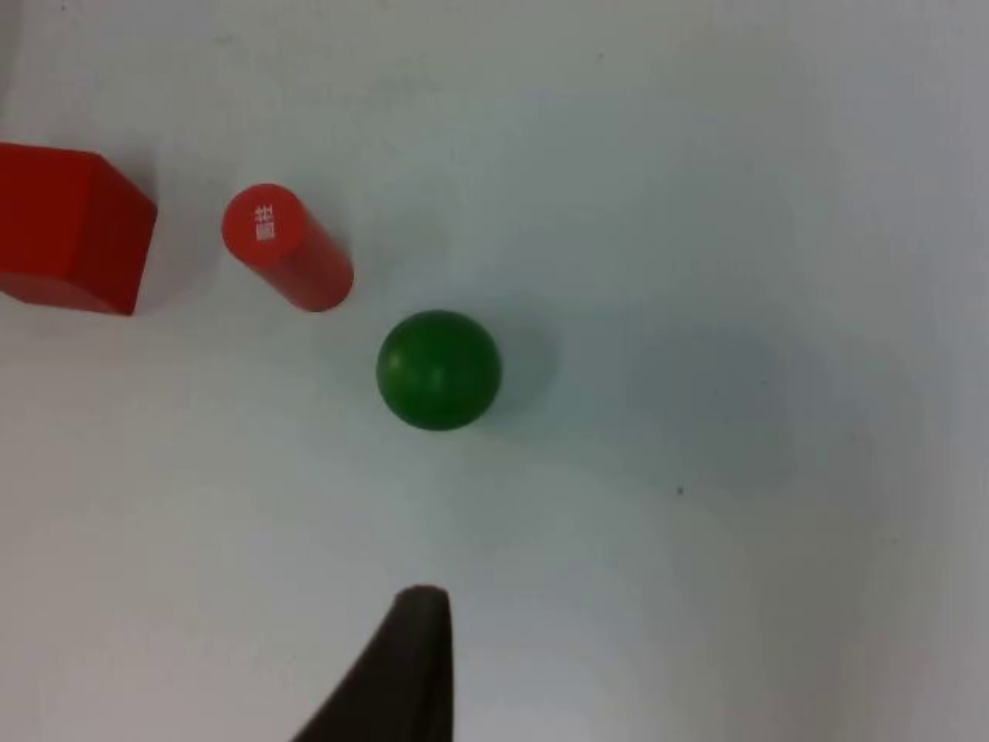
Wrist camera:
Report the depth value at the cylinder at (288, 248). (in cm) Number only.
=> 31.2
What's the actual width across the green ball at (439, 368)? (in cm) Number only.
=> 4.4
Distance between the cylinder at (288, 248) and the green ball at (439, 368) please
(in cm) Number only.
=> 6.4
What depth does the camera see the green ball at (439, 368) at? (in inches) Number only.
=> 12.6
